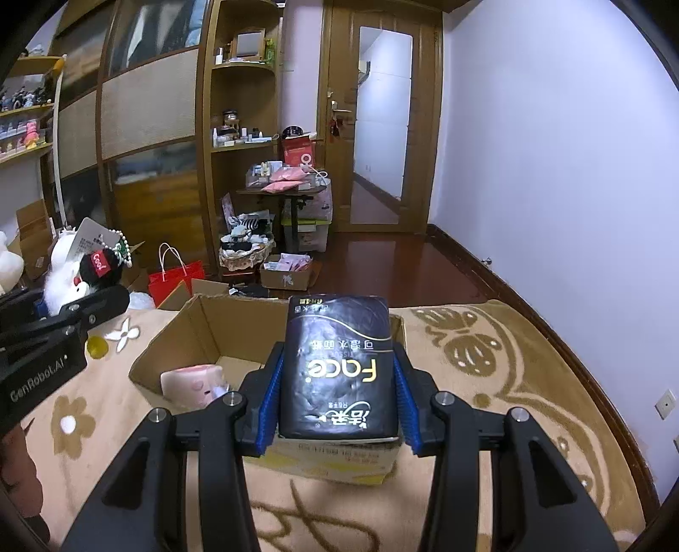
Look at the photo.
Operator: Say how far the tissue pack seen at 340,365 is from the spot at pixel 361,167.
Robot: 76.3 in
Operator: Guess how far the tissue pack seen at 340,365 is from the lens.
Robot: 3.8 in
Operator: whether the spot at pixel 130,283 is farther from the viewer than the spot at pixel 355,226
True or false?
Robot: false
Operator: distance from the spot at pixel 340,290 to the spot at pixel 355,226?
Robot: 32.8 in
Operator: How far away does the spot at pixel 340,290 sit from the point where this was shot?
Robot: 52.9 in
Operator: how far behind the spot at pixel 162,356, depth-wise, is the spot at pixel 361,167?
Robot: 62.8 in
